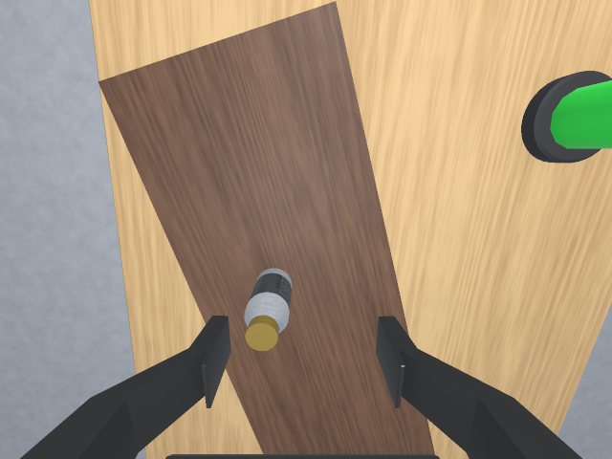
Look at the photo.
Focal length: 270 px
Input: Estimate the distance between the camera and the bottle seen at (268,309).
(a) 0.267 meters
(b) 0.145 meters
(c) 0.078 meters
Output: (a) 0.267 meters
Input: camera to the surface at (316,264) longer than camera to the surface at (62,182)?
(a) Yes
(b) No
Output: (b) No
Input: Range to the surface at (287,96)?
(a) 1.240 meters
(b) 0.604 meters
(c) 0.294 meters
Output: (c) 0.294 meters
